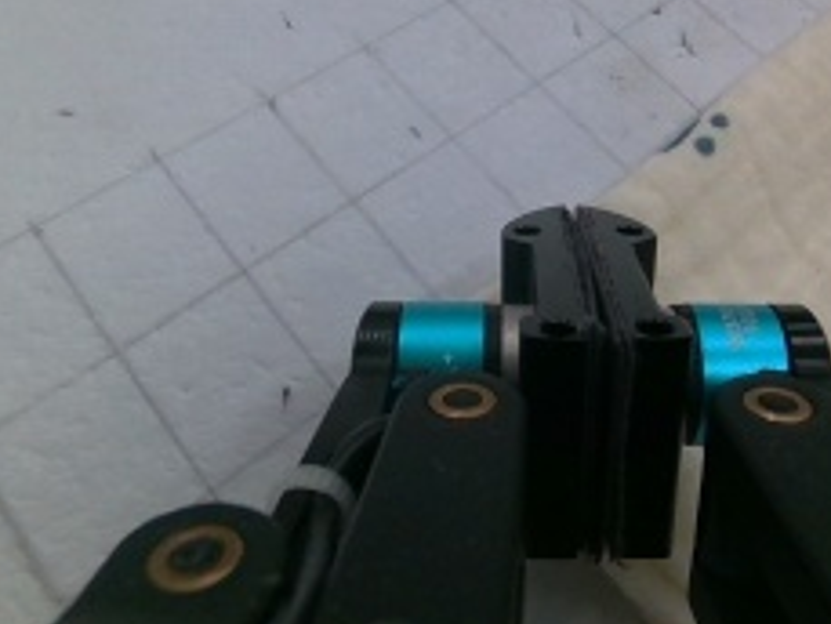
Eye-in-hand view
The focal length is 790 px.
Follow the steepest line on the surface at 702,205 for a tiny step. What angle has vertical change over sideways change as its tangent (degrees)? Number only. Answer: 12
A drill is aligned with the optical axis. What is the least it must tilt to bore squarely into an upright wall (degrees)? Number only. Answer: 66
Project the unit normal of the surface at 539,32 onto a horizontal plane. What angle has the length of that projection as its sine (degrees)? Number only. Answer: 0
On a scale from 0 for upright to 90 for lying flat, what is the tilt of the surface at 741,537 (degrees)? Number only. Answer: 6
